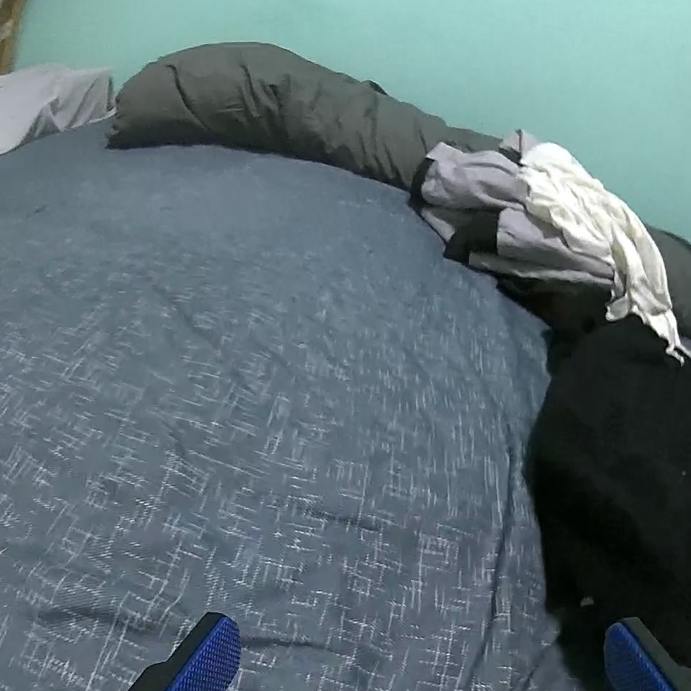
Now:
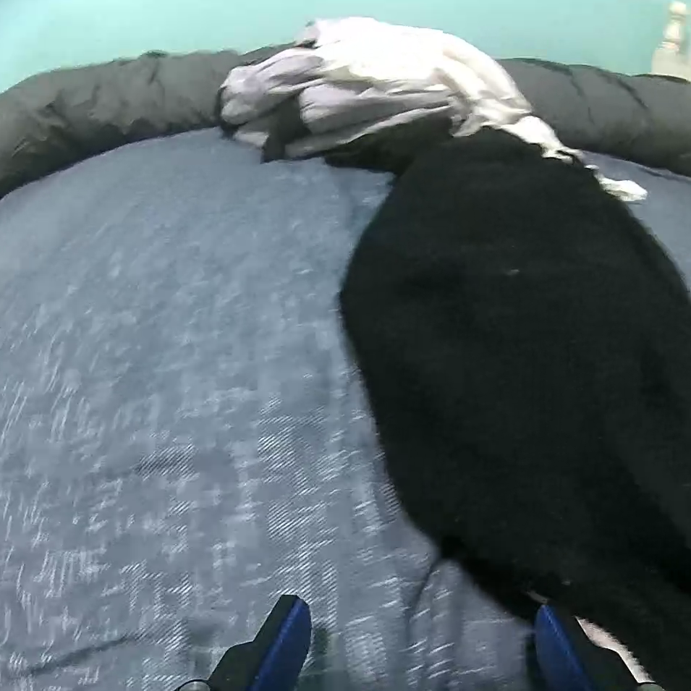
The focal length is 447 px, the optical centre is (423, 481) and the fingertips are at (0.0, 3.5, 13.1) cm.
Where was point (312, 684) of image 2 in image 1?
out of view
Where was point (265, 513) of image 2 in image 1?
[430, 592]
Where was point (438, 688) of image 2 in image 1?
out of view
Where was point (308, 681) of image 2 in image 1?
out of view
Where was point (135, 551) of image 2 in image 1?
[330, 582]
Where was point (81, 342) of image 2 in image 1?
[294, 373]
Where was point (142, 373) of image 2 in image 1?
[355, 438]
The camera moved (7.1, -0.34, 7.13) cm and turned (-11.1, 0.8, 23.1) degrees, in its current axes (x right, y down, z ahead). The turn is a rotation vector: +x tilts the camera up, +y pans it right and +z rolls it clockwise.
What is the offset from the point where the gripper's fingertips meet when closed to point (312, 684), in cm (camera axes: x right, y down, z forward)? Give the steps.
Same point in image 1: out of view, so can't triangulate
Depth by eye: about 12.0 cm
Right of the camera: about -3.3 cm
Down from the camera: about 6.0 cm
From the fingertips = (right, down, depth) - fingertips = (-3.3, 6.0, 12.0) - (0.0, 3.5, 13.1) = (-3.3, 2.5, -1.1) cm
Between the fingers? no
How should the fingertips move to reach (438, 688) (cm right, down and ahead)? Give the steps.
Same point in image 1: out of view, so can't triangulate
Depth by eye: about 12.4 cm
Right of the camera: about 0.5 cm
Down from the camera: about 6.2 cm
From the fingertips = (right, down, depth) - fingertips = (0.5, 6.2, 12.4) - (0.0, 3.5, 13.1) = (0.5, 2.7, -0.7) cm
Between the fingers? no
